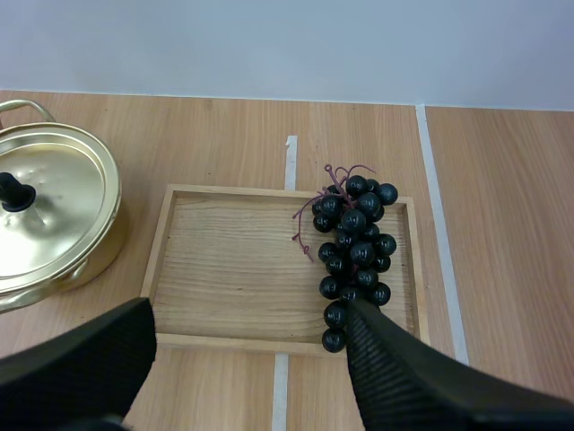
Point 24,73 to point 189,101, how far? [cm] Round it. -> 21 centimeters
What's the depth to point 555,43? [cm] Round it. -> 36 centimeters
how far is point 82,196 from point 410,189 in real life
[cm] Round it. -> 33 centimeters
Pick the farther one: point 410,189 or point 321,327. -> point 410,189
Is point 189,101 or point 82,196 the nearer one? -> point 82,196
